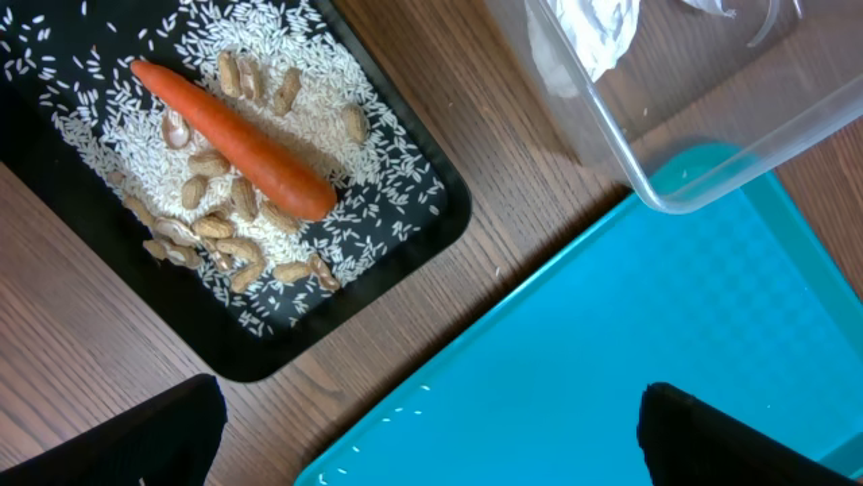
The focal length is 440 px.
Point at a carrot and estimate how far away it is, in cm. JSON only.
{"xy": [286, 180], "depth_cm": 24.7}
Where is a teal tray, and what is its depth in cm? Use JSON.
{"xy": [699, 301], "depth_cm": 31.0}
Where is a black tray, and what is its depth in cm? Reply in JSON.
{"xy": [244, 357], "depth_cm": 28.4}
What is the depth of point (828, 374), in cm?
33.0
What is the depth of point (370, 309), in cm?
30.1
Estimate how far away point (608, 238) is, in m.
0.29
